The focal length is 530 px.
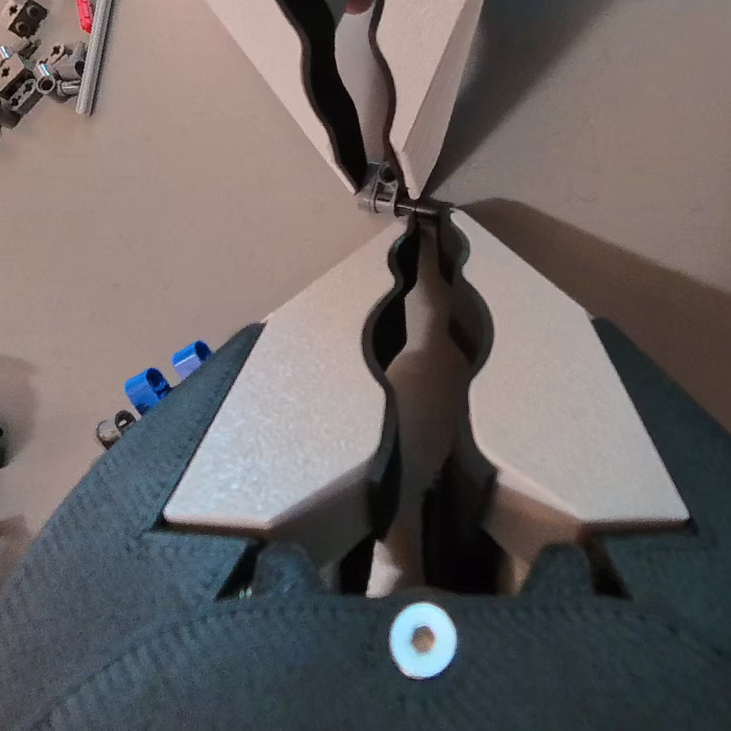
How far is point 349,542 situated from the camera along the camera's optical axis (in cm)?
8.0

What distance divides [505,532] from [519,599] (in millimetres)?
19

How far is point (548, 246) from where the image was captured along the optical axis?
13.6cm

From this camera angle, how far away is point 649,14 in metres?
0.12

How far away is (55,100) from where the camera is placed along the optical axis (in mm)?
207

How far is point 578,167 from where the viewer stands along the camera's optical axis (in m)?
0.13

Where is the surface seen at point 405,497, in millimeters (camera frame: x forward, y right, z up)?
(149, 13, -33)

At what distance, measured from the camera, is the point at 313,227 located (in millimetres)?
164

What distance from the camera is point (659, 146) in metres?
0.12

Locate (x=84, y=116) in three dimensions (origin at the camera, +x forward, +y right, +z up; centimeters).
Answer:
(20.4, -10.6, 9.8)

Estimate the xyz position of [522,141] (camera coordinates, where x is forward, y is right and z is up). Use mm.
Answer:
(139, 46, 65)

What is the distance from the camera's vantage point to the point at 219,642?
0.06m

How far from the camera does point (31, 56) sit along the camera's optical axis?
218 mm
